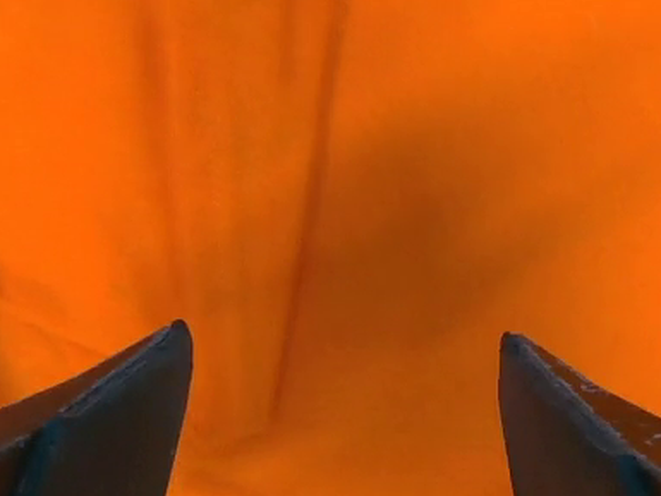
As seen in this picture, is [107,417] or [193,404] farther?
[193,404]

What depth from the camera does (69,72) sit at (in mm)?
201

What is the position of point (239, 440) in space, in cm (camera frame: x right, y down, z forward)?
(-2.9, 6.1, 21.5)

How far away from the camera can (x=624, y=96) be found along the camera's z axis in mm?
220

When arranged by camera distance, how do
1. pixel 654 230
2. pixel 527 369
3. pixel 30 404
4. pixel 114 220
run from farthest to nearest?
pixel 654 230 → pixel 114 220 → pixel 527 369 → pixel 30 404

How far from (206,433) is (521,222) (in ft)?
0.401

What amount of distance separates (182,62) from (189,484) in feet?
0.428

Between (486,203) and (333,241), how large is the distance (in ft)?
0.170

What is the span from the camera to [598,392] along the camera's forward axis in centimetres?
10.4

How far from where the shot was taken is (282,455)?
0.713 feet

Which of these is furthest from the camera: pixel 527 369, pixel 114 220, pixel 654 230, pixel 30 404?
pixel 654 230

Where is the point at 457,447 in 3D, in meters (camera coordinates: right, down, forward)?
(0.043, 0.068, 0.224)

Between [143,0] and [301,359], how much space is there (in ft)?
0.388

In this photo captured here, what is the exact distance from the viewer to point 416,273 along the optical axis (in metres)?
0.218

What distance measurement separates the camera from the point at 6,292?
0.203 meters

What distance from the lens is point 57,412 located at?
0.096 meters

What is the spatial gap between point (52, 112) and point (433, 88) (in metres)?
0.115

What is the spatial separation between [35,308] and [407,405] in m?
0.120

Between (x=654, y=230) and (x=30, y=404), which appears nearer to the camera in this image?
(x=30, y=404)

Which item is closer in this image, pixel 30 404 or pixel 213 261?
pixel 30 404

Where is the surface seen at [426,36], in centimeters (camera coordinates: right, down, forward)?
(3.0, -6.6, 21.2)

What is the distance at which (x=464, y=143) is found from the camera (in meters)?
0.216

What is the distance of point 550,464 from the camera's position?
0.348ft
